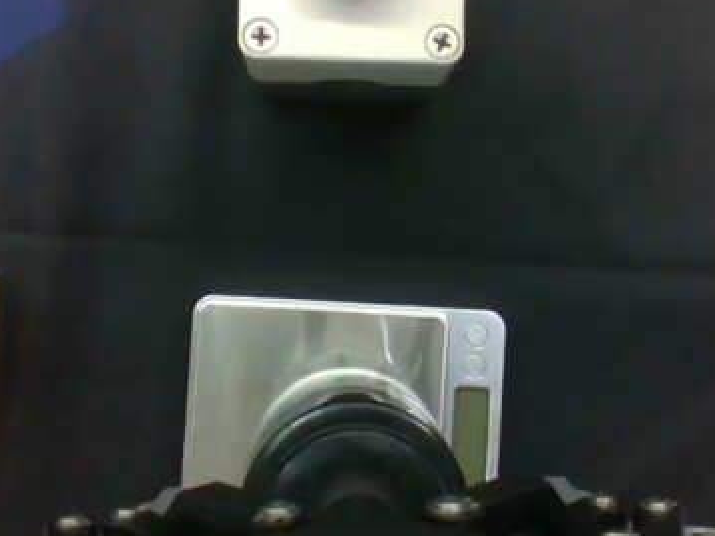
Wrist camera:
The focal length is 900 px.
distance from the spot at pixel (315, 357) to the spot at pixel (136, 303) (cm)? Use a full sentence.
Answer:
The spot at pixel (136, 303) lies at a distance from the spot at pixel (315, 357) of about 8 centimeters.
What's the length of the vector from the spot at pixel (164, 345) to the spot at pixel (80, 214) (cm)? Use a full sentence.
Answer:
Taking depth into account, the spot at pixel (164, 345) and the spot at pixel (80, 214) are 6 centimeters apart.
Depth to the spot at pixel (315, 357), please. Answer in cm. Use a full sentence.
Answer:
Looking through the camera, the spot at pixel (315, 357) is about 37 centimeters away.
